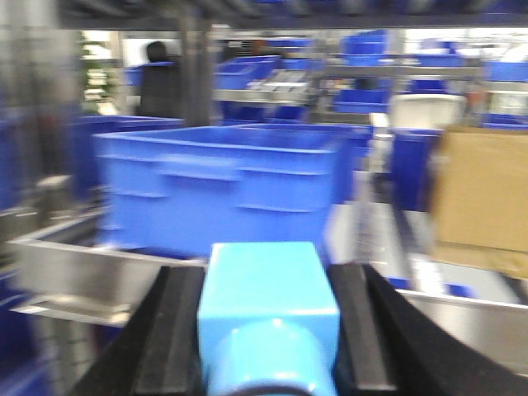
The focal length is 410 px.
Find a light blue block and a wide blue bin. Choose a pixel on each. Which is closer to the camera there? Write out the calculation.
Light blue block: at (268, 305), depth ~ 9.1 cm
Wide blue bin: at (214, 189), depth ~ 53.8 cm
Compare the depths: 9.1 < 53.8
Answer: light blue block
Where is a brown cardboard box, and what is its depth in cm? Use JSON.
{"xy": [482, 198], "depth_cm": 54.9}
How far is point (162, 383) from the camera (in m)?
0.07
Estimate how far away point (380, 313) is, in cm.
9.2
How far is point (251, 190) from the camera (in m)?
0.53
